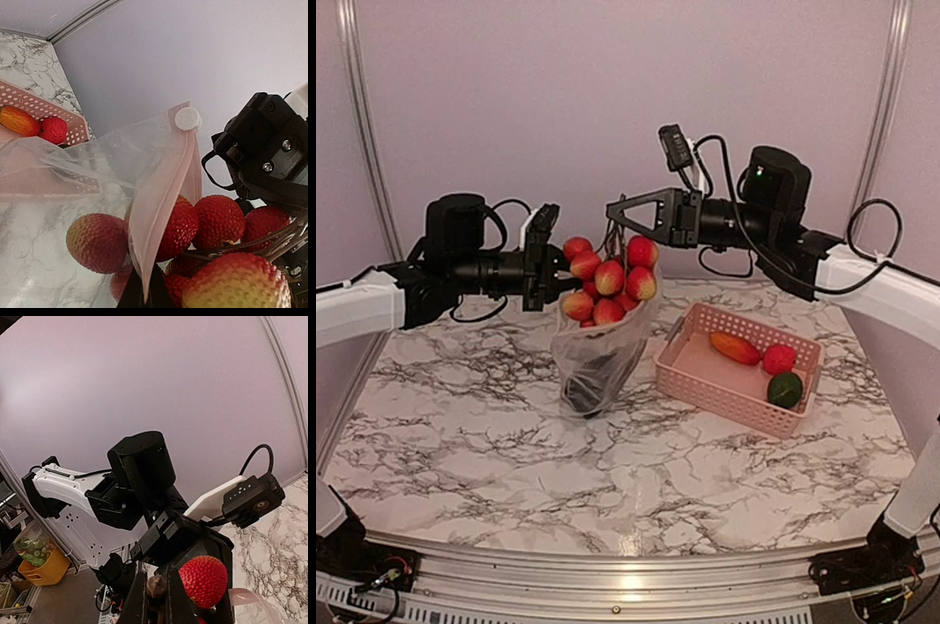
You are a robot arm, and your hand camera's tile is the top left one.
Please identify which of the pink slotted basket near (2, 94) and the spot at pixel (136, 273) is nearest the camera.
Answer:
spot at pixel (136, 273)
With the spot at pixel (80, 134) as zero, what's the depth of the spot at pixel (197, 106), in centimetres?
Answer:
14.9
how much further back is the spot at pixel (277, 114) compared to the spot at pixel (268, 240)
In centimetres, please.
Answer:
4.1
